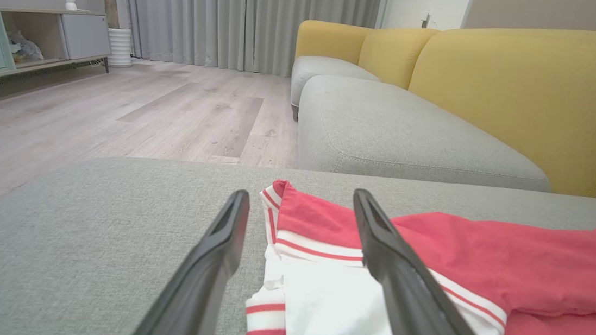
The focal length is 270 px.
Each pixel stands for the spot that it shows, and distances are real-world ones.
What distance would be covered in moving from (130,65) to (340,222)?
329.1 cm

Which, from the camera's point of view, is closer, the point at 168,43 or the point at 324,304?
the point at 324,304

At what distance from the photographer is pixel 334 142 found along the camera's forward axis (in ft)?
2.01

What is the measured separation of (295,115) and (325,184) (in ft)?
5.07

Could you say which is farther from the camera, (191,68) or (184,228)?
(191,68)

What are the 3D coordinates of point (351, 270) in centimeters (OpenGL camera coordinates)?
(3.6, -6.9, -17.5)

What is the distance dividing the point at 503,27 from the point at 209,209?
165.3 cm

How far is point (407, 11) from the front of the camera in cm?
238.8

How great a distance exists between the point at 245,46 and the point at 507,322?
11.958 ft

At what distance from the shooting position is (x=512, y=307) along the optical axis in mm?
166

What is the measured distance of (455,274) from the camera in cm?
18.1

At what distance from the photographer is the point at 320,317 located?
0.15 m

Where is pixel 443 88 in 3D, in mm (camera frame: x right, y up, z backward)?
(647, 352, -1183)

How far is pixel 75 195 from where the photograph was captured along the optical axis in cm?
26.9

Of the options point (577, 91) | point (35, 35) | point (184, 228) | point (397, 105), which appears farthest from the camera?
point (35, 35)

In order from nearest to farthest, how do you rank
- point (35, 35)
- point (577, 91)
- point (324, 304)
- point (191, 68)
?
point (324, 304)
point (577, 91)
point (35, 35)
point (191, 68)

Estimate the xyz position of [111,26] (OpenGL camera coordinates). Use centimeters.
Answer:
(-183.3, 138.3, -258.3)

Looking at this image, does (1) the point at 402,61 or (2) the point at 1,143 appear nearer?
(2) the point at 1,143

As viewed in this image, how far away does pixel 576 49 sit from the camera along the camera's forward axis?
25.13 inches

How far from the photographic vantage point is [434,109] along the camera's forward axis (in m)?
0.93

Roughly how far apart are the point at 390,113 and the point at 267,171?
0.52m

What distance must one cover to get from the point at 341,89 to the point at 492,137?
21.07 inches

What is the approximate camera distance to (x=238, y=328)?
0.16 meters
